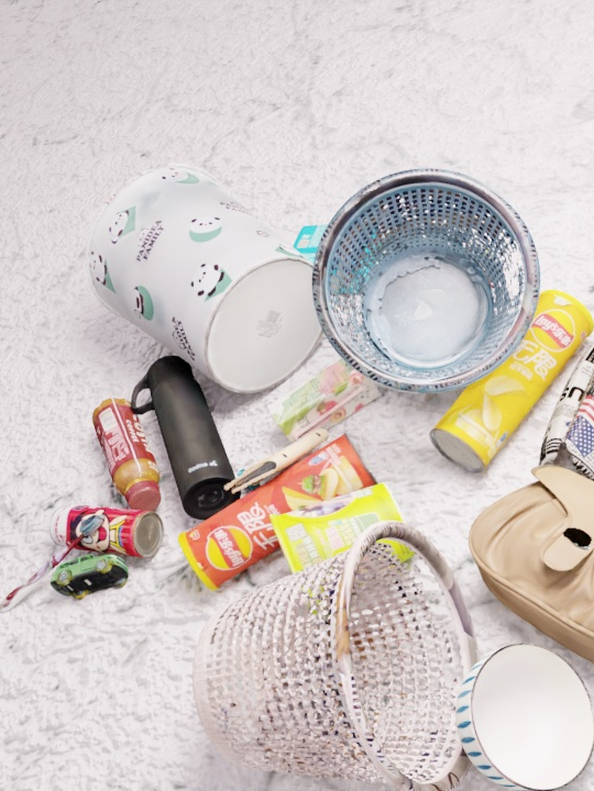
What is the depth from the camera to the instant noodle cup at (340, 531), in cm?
101.1
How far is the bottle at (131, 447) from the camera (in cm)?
124.6
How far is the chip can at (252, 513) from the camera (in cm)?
108.7
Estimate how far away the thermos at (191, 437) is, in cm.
122.5
